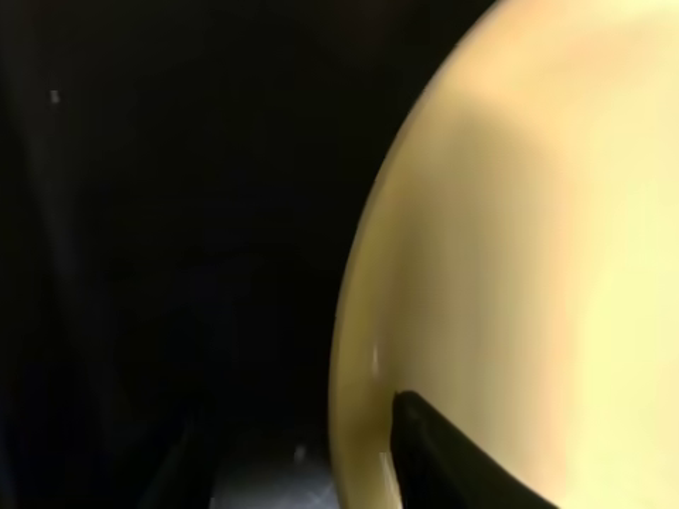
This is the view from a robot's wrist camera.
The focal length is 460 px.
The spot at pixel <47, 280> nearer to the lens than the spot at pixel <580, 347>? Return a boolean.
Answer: True
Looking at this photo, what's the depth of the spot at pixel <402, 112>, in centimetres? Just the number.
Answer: 9.7
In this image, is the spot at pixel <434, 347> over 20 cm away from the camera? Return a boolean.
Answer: False
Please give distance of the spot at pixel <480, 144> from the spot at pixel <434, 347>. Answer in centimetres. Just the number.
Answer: 4.4
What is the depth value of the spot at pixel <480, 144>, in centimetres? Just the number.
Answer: 9.9
